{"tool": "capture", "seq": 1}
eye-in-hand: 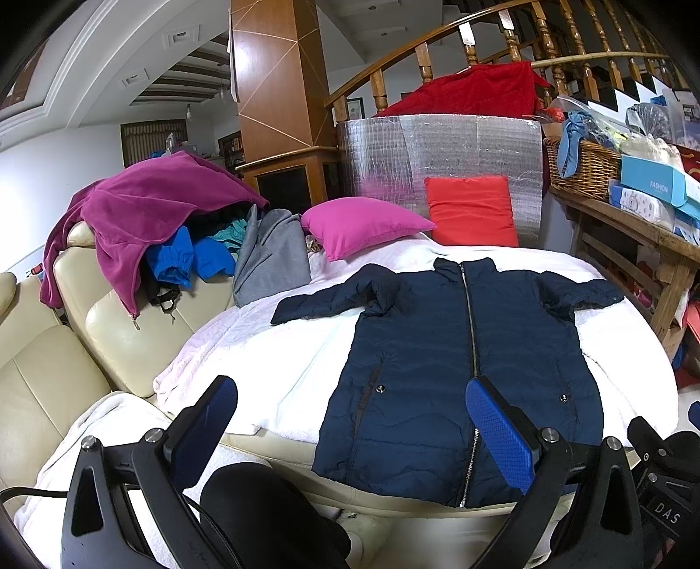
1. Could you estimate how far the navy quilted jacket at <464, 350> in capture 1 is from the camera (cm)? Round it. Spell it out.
forty-eight centimetres
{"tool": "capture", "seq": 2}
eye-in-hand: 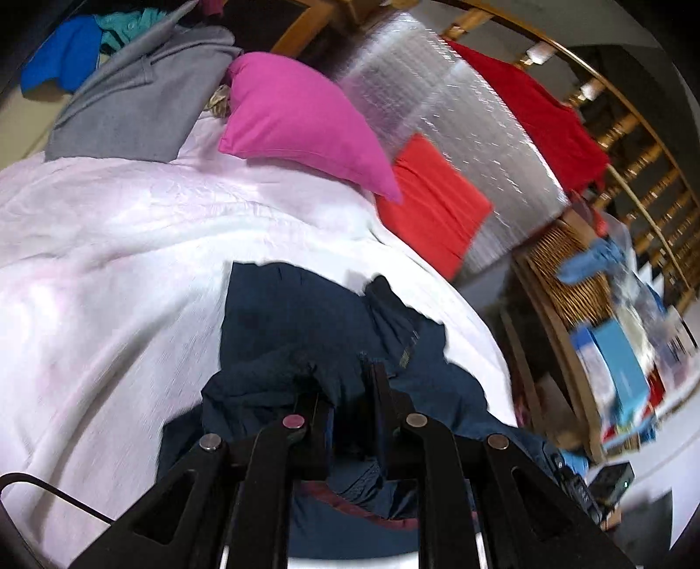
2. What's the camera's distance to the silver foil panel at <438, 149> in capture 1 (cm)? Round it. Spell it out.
one hundred fourteen centimetres
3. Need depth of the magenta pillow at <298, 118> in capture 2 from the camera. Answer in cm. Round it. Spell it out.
thirty-five centimetres
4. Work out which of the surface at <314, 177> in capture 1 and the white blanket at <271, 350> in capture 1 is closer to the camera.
the white blanket at <271, 350> in capture 1
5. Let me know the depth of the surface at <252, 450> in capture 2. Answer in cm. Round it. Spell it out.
six centimetres
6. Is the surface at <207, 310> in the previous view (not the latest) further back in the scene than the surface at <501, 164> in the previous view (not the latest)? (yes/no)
no
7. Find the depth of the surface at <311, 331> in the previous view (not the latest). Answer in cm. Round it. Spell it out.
sixty-two centimetres
